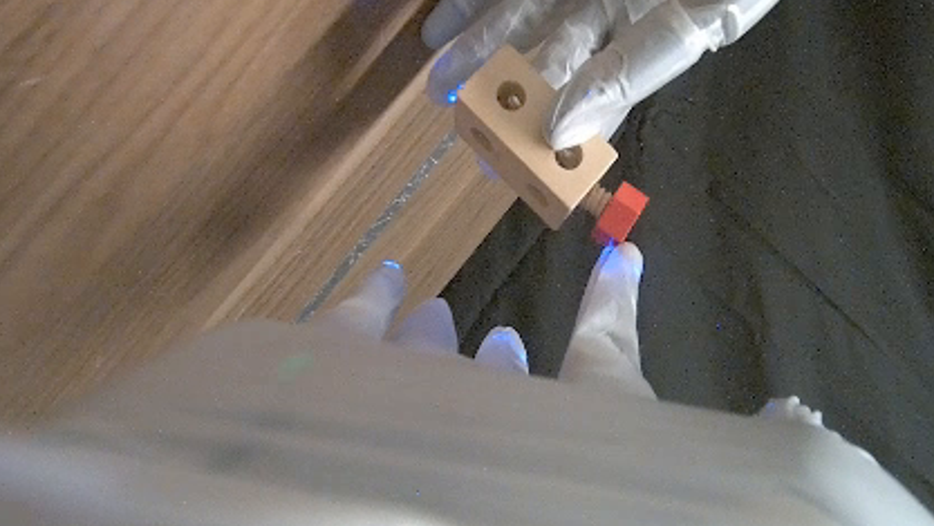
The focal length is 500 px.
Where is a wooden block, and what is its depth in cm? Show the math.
Pixel: (507, 95)
Edges: (472, 76), (586, 193)
Span in pixels = sqrt((586 - 472)^2 + (193 - 76)^2) = 163 px
Real span ≈ 6.3 cm
Distance = focal length * real span / span in pixels = 500 * 6.3 / 163 = 19.3 cm
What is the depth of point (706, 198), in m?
0.642
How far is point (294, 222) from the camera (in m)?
0.282
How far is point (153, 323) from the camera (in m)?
0.240
